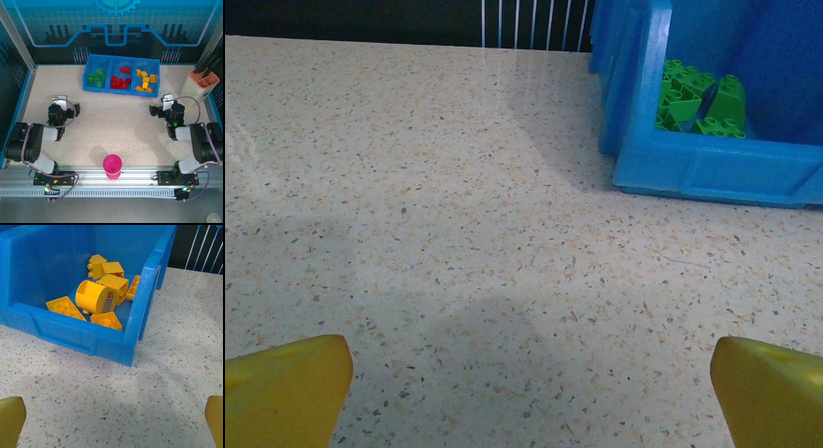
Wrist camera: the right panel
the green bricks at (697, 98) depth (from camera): 294 millimetres
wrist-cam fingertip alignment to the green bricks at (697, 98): Right: 135 millimetres, then up: 30 millimetres
